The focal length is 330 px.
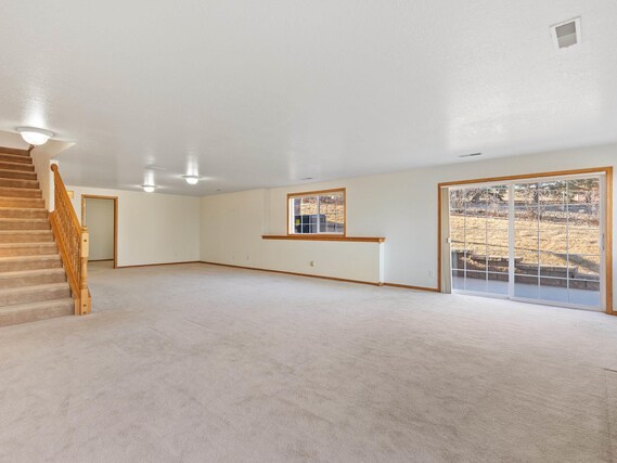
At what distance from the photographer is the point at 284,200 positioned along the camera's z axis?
29.2 ft

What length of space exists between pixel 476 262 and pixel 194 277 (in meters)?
6.00

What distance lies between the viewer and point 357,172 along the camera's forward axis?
6809 mm

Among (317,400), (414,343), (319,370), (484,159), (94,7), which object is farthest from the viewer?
(484,159)

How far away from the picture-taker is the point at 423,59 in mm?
2280

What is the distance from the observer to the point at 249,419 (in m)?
1.99

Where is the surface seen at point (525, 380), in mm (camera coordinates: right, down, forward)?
(1653, 1135, 2569)

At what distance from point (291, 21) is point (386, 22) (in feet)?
1.74

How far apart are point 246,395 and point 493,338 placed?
106 inches

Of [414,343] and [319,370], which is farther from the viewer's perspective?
[414,343]

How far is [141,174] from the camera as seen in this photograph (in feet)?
22.5

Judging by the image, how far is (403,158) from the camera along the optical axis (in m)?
5.49

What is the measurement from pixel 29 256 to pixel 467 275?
6.98 meters

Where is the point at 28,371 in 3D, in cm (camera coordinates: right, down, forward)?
(-223, 111, 262)

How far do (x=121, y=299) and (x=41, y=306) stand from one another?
123 centimetres

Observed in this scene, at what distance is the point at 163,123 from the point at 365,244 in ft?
15.2

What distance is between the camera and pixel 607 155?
4587mm

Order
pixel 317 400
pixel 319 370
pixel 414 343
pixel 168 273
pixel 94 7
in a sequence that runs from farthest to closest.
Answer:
pixel 168 273 > pixel 414 343 > pixel 319 370 > pixel 317 400 > pixel 94 7

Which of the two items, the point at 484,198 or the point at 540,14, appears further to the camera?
the point at 484,198

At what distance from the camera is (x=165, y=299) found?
5.29 meters

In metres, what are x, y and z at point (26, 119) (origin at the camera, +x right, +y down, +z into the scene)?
(-3.03, -1.20, 3.53)

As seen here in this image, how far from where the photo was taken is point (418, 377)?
2.58 m

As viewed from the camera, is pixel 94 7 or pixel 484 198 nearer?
pixel 94 7
